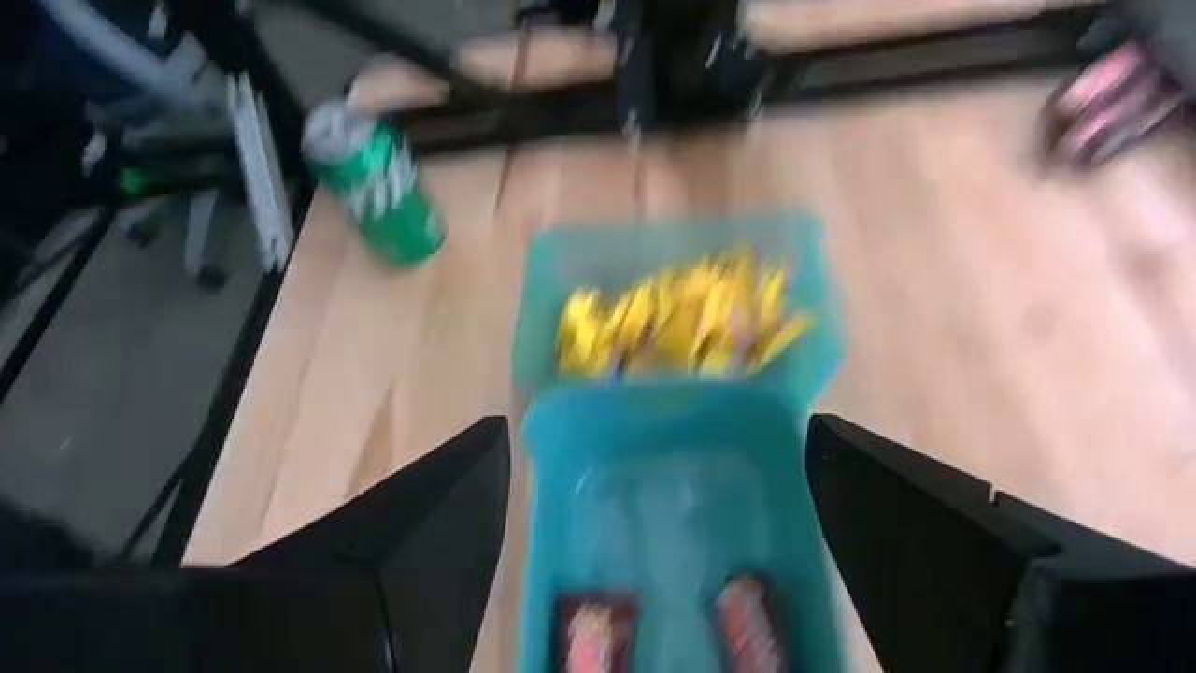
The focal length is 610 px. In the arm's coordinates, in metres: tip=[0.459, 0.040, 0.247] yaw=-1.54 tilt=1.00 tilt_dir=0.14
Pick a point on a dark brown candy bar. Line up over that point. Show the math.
Dark brown candy bar: at (750, 629)
Where the gripper would land: (712, 657)
Gap right in the picture ≈ 0.020 m
Gap up in the picture ≈ 0.009 m
Picture right, in the arm's axes = (cos(yaw), sin(yaw)) = (cos(-1.54), sin(-1.54)) = (0.031, -1.000)
Picture up, in the arm's axes = (-sin(yaw), cos(yaw)) = (1.000, 0.031)
Move = gap right × picture right + gap up × picture up = 0.020 × (0.031, -1.000) + 0.009 × (1.000, 0.031) = (0.010, -0.020) m
New position = tip + move = (0.459, 0.040) + (0.010, -0.020) = (0.469, 0.020) m
Distance to move = √(0.010² + (-0.020)²) = 0.022 m
Already lined up (within 0.02 m)? 0.022 ≥ 0.02, so no
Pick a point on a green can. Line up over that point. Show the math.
Green can: at (359, 156)
Where the gripper would land: (712, 657)
Gap right in the picture ≈ -0.204 m
Gap up in the picture ≈ 0.286 m
Picture right, in the arm's axes = (cos(yaw), sin(yaw)) = (cos(-1.54), sin(-1.54)) = (0.031, -1.000)
Picture up, in the arm's axes = (-sin(yaw), cos(yaw)) = (1.000, 0.031)
Move = gap right × picture right + gap up × picture up = -0.204 × (0.031, -1.000) + 0.286 × (1.000, 0.031) = (0.280, 0.213) m
New position = tip + move = (0.459, 0.040) + (0.280, 0.213) = (0.739, 0.253) m
Distance to move = √(0.280² + 0.213²) = 0.352 m
Already lined up (within 0.02 m)? 0.352 ≥ 0.02, so no
